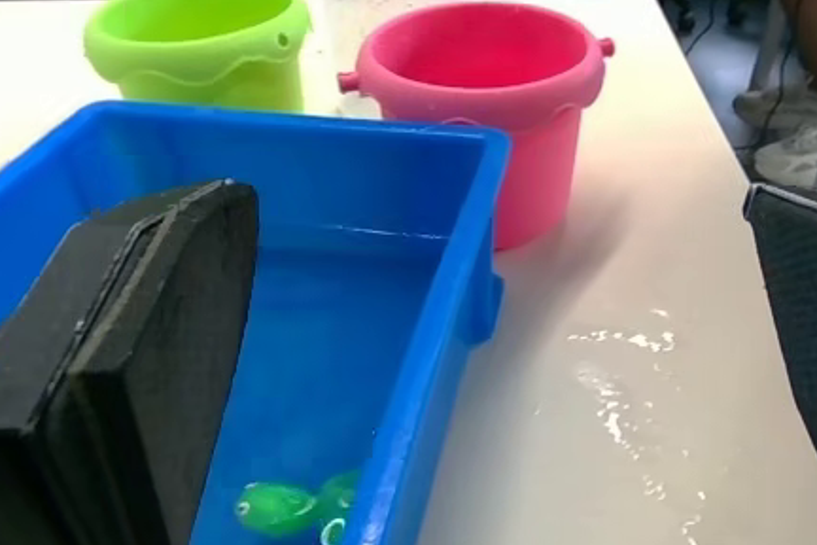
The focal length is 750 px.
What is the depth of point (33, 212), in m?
0.29
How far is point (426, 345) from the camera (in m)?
0.20
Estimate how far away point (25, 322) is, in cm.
6.0
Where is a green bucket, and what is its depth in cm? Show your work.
Location: (239, 38)
Edges: (86, 30), (299, 46)
Size in pixels = sqrt((299 - 86)**2 + (46 - 30)**2) = 214 px
True size ~ 10.5 cm
Depth = focal length * true size / size in pixels = 750 * 10.5 / 214 = 36.8 cm
